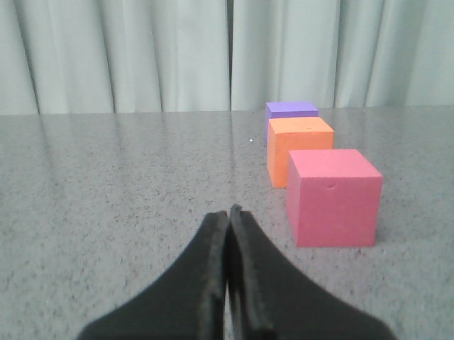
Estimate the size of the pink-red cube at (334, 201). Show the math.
Real span ≈ 8.2 cm
Edges: (334, 149), (334, 246)
Span in pixels = 246 - 149 = 97 px
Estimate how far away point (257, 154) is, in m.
0.479
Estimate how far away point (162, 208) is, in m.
0.338
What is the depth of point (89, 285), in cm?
23.9
